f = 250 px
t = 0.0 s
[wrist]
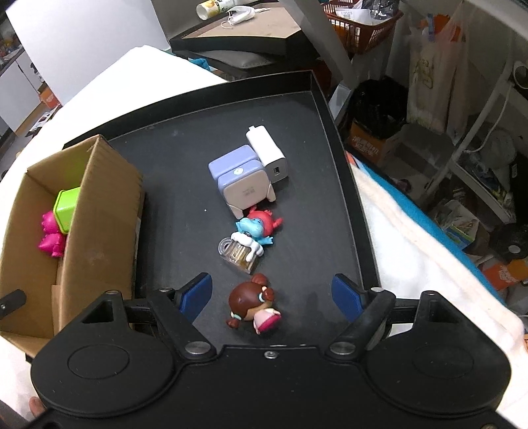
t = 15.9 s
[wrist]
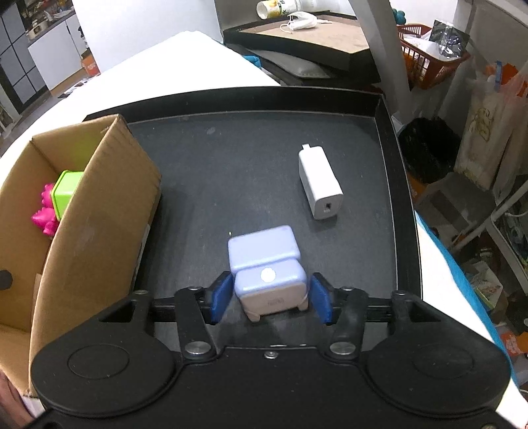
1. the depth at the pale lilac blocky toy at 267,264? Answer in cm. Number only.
12.9
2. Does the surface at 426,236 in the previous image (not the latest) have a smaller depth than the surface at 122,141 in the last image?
no
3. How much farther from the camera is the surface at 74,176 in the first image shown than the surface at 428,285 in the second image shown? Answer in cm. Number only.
4.7
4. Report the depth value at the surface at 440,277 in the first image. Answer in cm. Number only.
18.3
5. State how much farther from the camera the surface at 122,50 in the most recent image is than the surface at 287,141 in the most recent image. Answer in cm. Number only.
79.0
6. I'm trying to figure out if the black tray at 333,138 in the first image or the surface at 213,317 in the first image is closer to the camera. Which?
surface at 213,317 in the first image
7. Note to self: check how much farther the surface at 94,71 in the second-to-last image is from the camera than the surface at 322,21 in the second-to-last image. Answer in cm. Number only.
72.5
